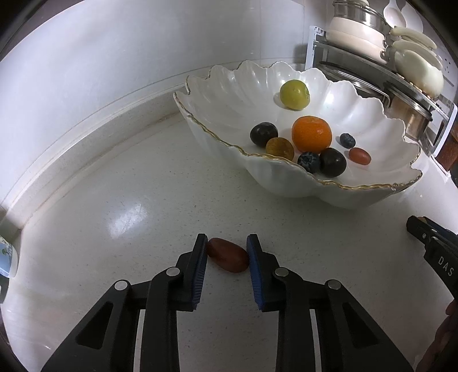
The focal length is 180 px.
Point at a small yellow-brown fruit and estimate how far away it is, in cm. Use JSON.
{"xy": [280, 147], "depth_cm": 15.1}
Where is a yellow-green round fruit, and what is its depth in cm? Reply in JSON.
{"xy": [295, 90], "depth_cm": 20.8}
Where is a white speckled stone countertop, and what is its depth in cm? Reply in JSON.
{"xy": [137, 182], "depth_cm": 17.3}
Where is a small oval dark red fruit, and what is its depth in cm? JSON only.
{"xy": [227, 255], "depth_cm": 10.9}
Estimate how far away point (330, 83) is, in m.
0.217
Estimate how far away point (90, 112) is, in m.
0.173
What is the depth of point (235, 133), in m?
0.190
